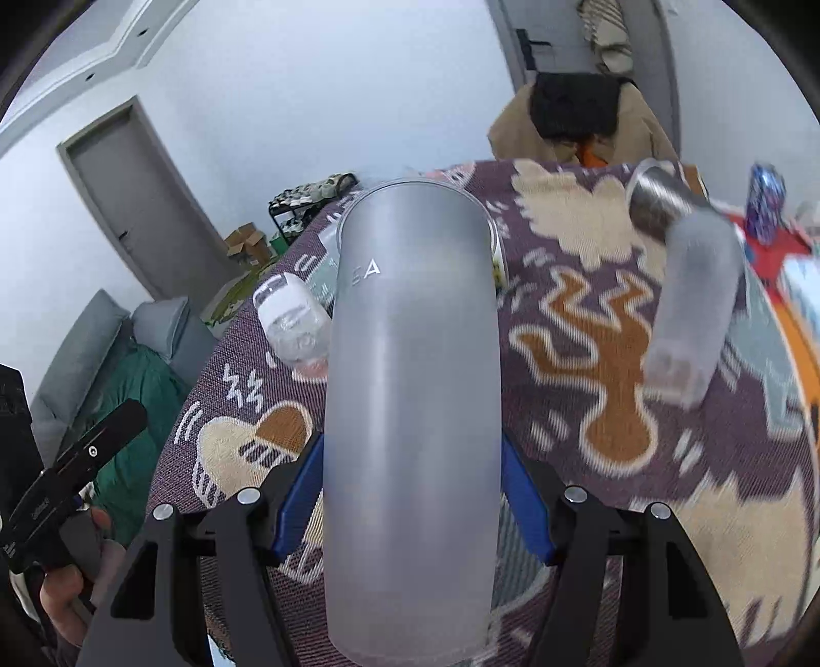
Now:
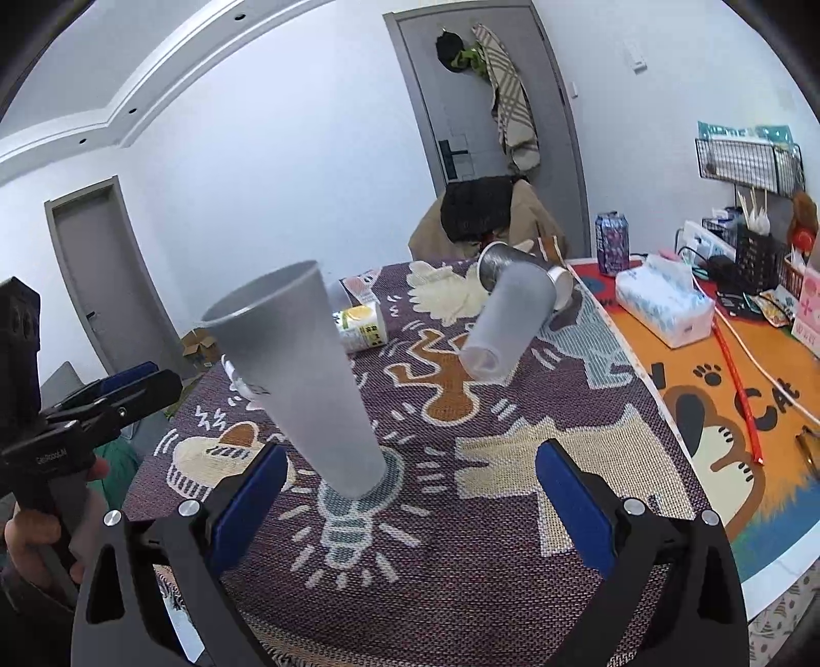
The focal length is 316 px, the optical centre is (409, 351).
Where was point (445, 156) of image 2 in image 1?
[522, 44]
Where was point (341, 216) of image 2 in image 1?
[400, 102]
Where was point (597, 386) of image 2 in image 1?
[775, 432]
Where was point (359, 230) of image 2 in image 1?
[421, 117]
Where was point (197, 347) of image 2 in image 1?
[242, 246]
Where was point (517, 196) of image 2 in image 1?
[626, 102]
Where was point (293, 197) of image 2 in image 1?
[342, 83]
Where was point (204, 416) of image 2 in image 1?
[234, 381]
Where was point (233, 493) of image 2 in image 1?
on the gripper
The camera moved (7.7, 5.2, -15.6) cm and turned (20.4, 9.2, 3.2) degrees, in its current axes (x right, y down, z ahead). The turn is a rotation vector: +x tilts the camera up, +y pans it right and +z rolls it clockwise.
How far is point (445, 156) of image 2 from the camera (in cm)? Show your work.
Same point in image 1: (522, 44)
Lens distortion: too large to triangulate
Estimated depth: about 152.1 cm
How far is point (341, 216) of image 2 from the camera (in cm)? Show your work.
Same point in image 1: (400, 102)
Lens distortion: too large to triangulate
Estimated depth: about 179.1 cm
